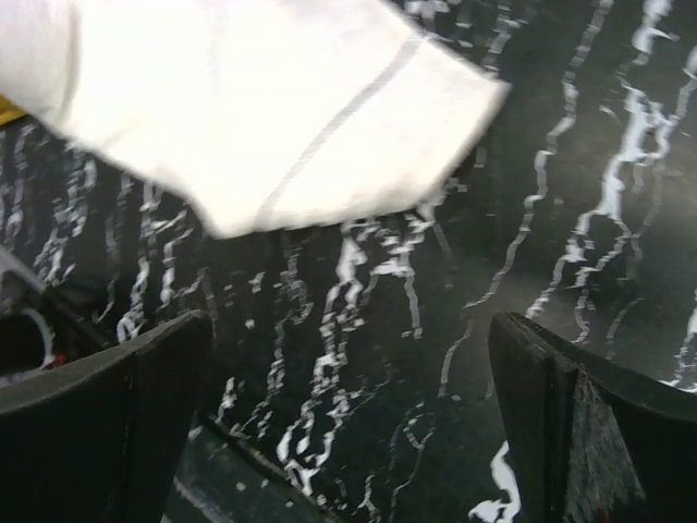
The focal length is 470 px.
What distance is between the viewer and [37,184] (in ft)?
1.681

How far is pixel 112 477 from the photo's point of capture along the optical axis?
92 mm

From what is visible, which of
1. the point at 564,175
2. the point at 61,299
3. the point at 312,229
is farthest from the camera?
the point at 61,299

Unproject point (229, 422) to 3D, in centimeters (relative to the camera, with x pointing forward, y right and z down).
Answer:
(39.3, -9.8, 13.3)

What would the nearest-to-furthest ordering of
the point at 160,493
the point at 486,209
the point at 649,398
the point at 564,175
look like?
the point at 649,398
the point at 160,493
the point at 564,175
the point at 486,209

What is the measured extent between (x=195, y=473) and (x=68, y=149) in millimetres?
334

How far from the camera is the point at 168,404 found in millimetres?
118

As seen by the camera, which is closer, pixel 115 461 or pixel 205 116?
pixel 115 461

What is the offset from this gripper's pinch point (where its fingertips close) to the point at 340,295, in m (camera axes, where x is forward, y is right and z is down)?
(0.175, -0.005, 0.005)

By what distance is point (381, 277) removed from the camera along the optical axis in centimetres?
30.7

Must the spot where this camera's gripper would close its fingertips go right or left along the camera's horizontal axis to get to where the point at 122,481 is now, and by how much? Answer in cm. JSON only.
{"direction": "left", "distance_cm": 4.5}

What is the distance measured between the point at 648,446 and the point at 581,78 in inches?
8.76

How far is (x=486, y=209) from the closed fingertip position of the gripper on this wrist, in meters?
0.150

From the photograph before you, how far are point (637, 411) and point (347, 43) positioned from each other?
26.5 centimetres

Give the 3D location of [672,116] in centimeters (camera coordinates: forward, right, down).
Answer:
(21.6, 15.5, -7.0)

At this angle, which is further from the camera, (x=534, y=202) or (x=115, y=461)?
(x=534, y=202)

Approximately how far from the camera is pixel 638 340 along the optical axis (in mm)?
232

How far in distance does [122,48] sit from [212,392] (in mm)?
303

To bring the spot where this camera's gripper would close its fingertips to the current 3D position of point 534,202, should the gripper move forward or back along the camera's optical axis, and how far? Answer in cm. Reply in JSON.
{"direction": "forward", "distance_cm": 10.4}

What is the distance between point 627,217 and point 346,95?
166 millimetres

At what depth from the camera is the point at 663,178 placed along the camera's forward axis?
220mm

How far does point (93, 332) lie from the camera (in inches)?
19.05

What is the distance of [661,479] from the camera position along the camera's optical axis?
0.202 feet

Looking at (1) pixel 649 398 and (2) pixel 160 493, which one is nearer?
(1) pixel 649 398

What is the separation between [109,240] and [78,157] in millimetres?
89

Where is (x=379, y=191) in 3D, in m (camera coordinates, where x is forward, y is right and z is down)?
(0.268, 0.018, -0.040)

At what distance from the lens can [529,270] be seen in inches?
10.13
